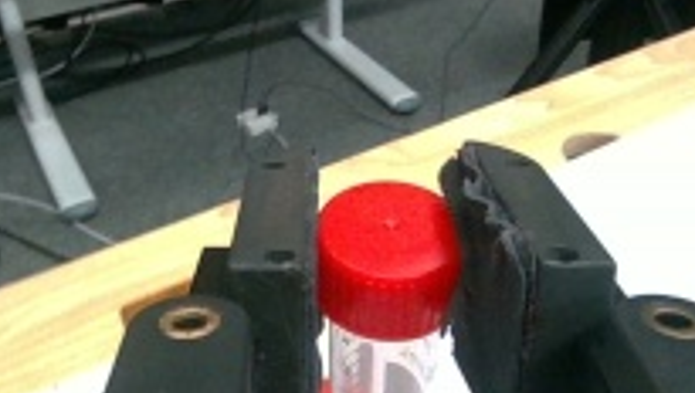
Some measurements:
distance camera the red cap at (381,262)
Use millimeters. around 84 millimeters
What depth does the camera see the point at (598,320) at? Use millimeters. around 76 millimeters
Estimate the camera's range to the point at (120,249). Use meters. around 0.409 meters
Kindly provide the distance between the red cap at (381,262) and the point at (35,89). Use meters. around 1.630 meters
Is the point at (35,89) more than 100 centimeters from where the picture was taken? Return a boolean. true
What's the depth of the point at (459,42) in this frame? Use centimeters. around 194.7 centimeters
